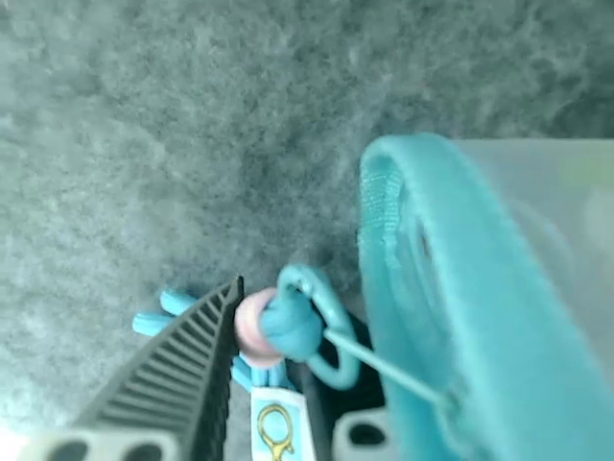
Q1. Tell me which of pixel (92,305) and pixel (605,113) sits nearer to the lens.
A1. pixel (605,113)

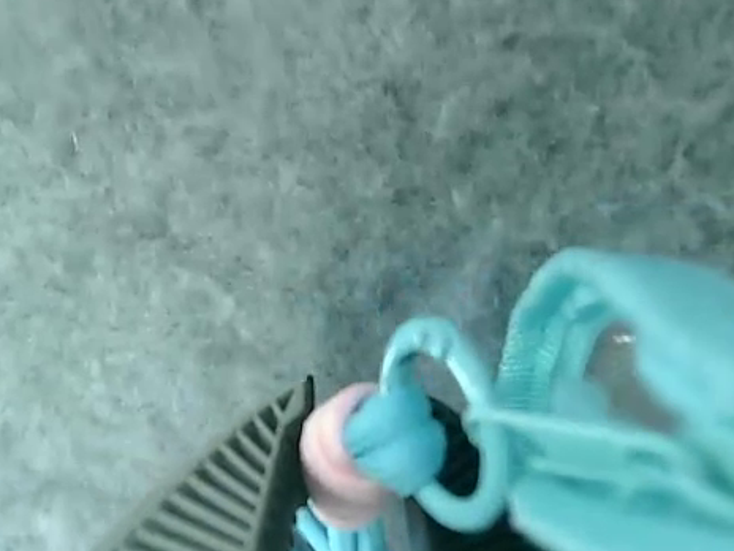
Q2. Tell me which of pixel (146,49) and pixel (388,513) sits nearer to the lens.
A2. pixel (388,513)

